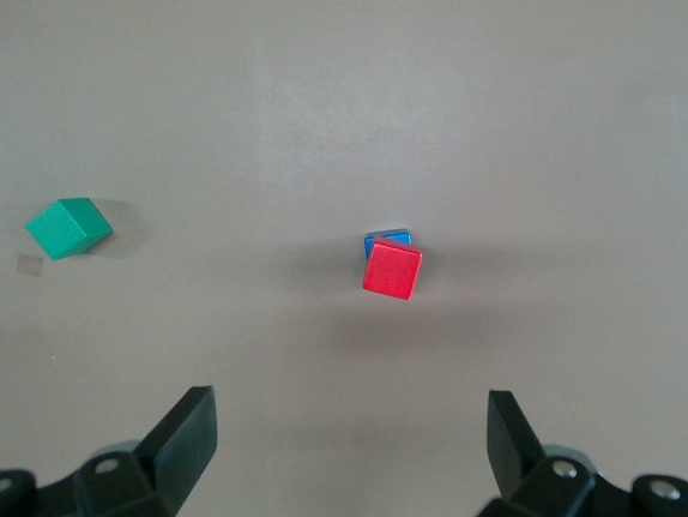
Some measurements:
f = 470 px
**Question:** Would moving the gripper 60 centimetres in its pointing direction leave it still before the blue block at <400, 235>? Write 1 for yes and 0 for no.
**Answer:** 0

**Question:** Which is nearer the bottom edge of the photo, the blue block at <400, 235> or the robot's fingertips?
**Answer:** The robot's fingertips.

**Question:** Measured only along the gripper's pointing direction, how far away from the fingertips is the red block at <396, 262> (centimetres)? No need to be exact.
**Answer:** 29 centimetres.

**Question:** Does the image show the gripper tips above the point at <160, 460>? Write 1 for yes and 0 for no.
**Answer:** 1.

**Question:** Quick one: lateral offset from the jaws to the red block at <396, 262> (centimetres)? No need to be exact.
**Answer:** Right: 2 centimetres.

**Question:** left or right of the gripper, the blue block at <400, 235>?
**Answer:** Right.

